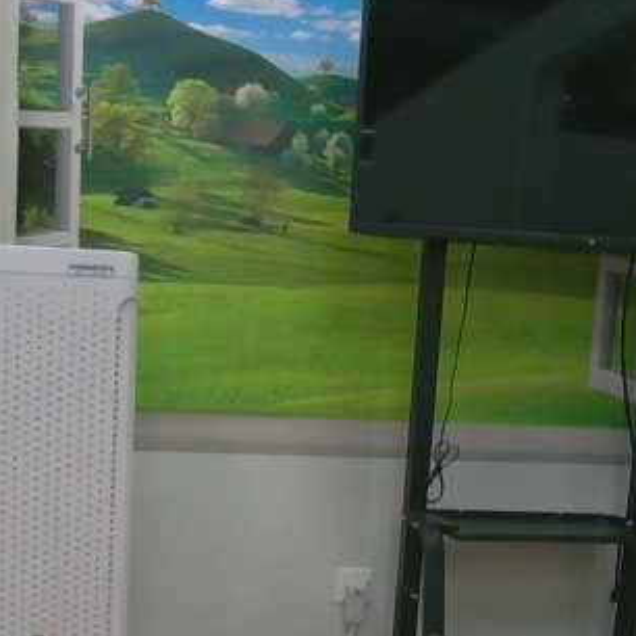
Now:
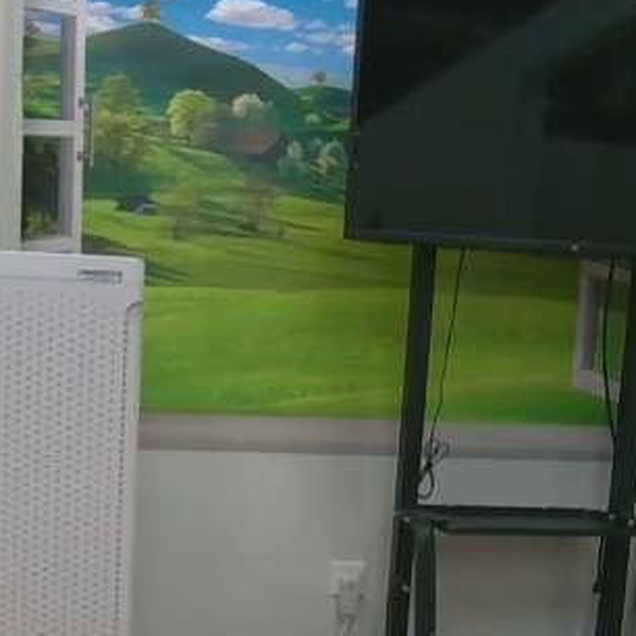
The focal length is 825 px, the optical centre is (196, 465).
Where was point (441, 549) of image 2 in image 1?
[451, 556]
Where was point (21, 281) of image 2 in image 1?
[10, 276]
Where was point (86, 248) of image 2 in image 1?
[84, 243]
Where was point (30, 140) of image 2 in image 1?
[26, 132]
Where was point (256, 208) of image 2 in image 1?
[260, 202]
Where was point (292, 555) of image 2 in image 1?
[296, 561]
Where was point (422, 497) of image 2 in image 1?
[431, 502]
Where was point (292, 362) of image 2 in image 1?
[296, 362]
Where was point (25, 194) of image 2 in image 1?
[22, 188]
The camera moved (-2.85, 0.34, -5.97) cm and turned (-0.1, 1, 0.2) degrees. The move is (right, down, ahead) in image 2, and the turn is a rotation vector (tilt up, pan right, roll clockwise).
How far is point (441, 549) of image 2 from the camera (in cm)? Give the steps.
Same point in image 1: (451, 556)
Lens distortion: small
With the camera's turn undone = (451, 556) rotated by (0.1, -1, -0.2) degrees = (436, 553)
Disparity in x = 436 - 441 = -5 px, too small to triangulate
Estimated depth ~ 198.2 cm
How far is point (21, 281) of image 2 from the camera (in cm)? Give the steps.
Same point in image 1: (10, 276)
Lens distortion: small
With the camera's turn undone = (10, 276) rotated by (0.1, -1, -0.2) degrees = (-6, 274)
Disparity in x = -6 - 21 = -27 px
Pixels from centre = -6 - 196 = -202 px
Depth = (focal length * move right - pixels from centre * move ahead) / disparity = (825 * (-2.85) - (-202) * (-5.97)) / (-27) = (-2351.25 - 1205.94) / (-27) = -3557.19 / (-27) = 131.7 cm
